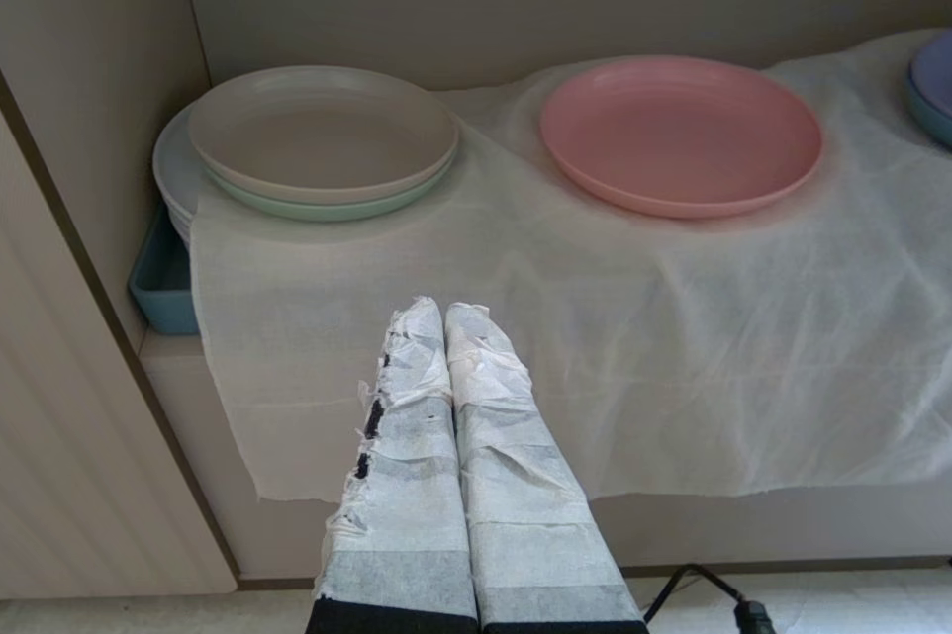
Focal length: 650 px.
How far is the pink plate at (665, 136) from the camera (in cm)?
45.7
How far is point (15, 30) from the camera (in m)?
0.296
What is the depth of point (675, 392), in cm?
44.8
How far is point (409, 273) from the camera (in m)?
0.420
